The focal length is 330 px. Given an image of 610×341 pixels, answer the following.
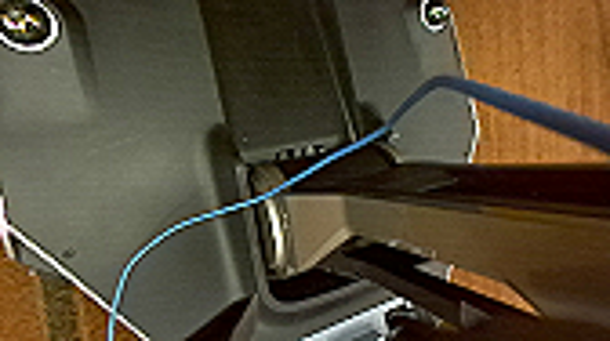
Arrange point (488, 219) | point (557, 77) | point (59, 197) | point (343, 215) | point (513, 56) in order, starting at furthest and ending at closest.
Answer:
point (557, 77)
point (513, 56)
point (59, 197)
point (343, 215)
point (488, 219)

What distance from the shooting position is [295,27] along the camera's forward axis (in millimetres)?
485

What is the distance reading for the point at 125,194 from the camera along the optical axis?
34.6 centimetres

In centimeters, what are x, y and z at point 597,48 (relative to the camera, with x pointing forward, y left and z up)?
(122.3, -108.8, 45.4)

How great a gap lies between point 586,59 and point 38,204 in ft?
5.304

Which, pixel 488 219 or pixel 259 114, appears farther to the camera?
pixel 259 114

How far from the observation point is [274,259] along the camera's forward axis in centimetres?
34.0

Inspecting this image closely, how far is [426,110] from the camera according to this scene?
51.9 centimetres

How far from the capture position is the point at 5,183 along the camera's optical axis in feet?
1.020

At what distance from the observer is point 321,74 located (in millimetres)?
483

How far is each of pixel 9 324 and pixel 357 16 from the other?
29.77 inches

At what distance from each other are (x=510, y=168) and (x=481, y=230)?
0.101 metres

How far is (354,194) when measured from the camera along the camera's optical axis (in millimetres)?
230

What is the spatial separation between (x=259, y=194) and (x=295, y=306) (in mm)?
139

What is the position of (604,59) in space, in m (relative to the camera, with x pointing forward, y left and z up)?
(1.243, -1.133, 0.420)

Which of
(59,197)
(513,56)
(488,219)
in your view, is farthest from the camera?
(513,56)

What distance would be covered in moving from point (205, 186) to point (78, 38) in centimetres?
20.2

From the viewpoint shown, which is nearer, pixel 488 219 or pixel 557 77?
pixel 488 219

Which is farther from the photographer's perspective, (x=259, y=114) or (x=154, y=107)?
(x=259, y=114)

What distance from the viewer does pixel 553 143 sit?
1.134 metres

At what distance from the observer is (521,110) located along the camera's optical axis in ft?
0.365

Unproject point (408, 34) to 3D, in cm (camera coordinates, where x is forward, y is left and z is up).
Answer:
(51.6, -16.2, 21.4)

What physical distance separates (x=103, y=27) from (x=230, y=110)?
16.1 cm
